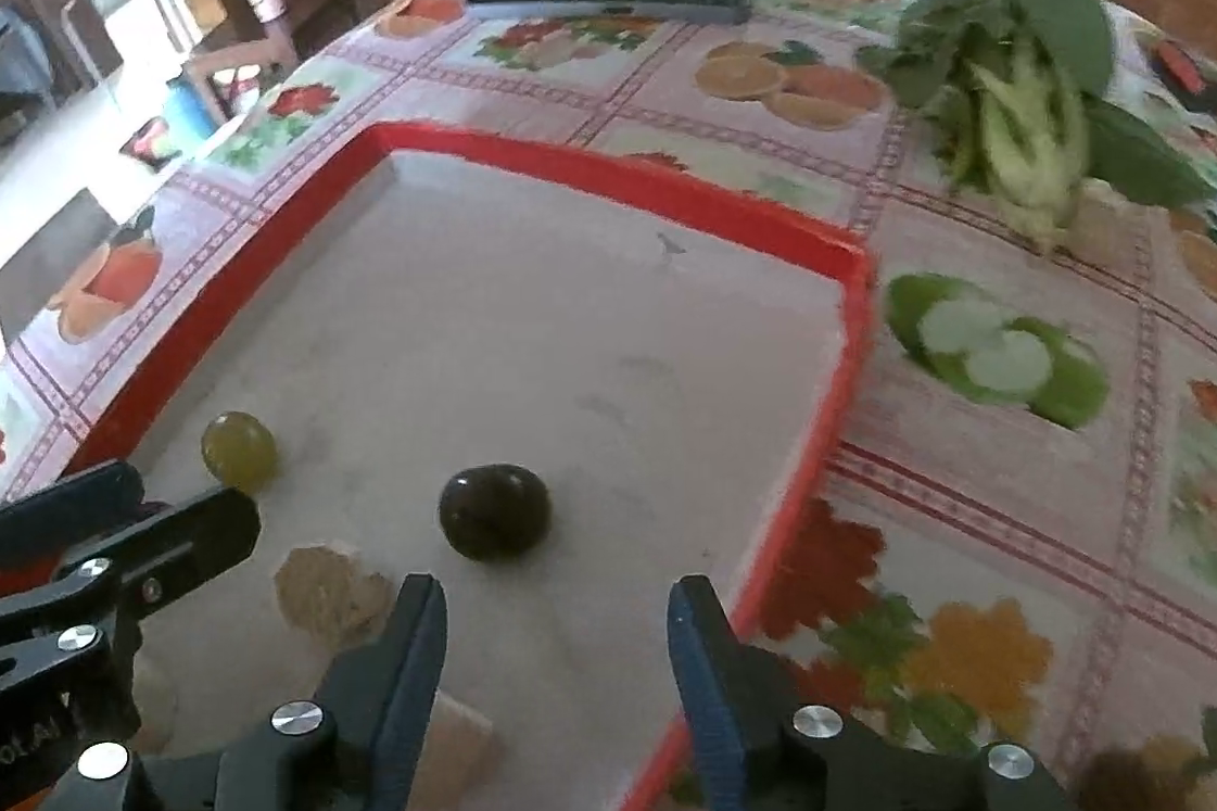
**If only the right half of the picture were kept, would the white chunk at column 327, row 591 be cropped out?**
Yes.

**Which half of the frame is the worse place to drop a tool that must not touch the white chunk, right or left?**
Left.

